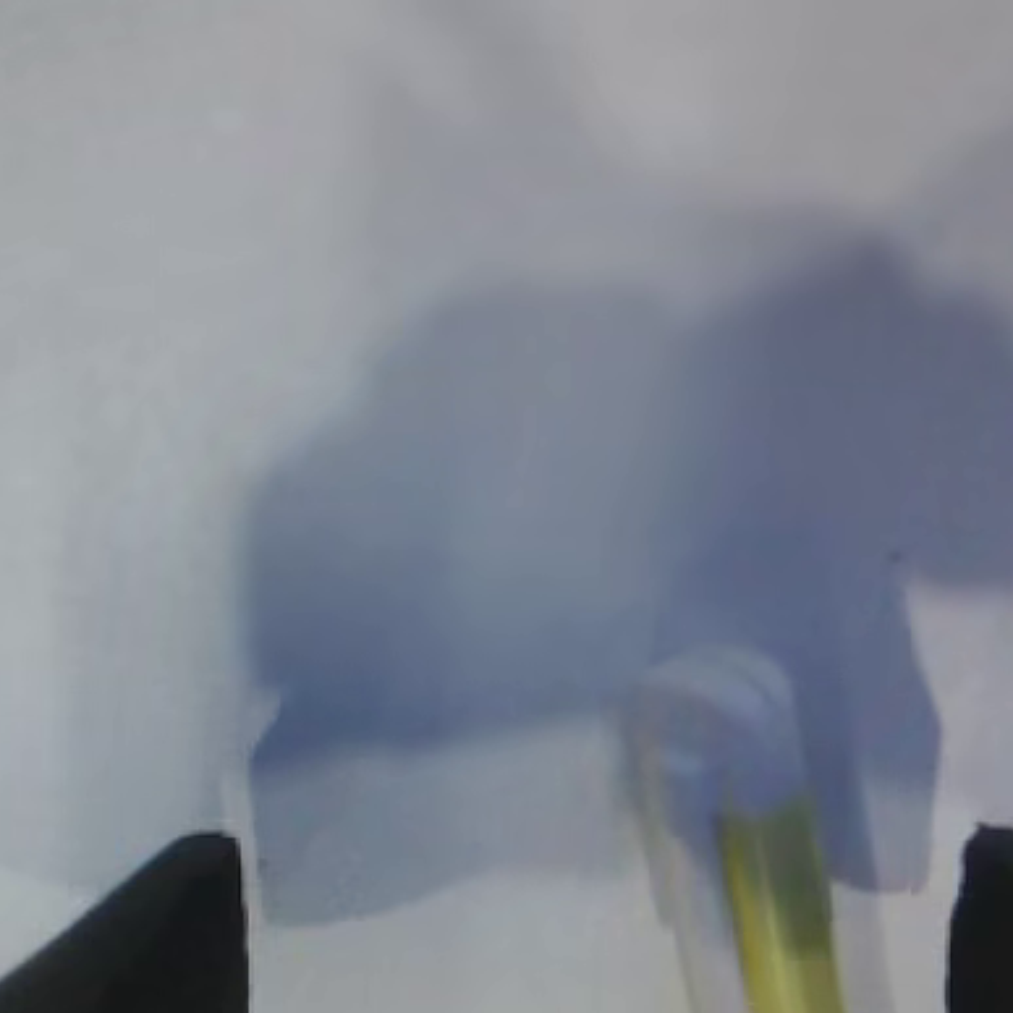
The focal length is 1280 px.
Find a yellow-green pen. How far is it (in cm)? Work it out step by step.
Pixel: (718, 757)
Opposite edges: (687, 973), (834, 945)
Size in pixels = sqrt((834 - 687)^2 + (973 - 945)^2) = 150 px
Actual size: about 1.5 cm
Depth = focal length * actual size / size in pixels = 1280 * 1.5 / 150 = 12.8 cm
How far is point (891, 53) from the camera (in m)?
0.106
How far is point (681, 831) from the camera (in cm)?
12.1
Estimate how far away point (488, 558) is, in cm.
11.8
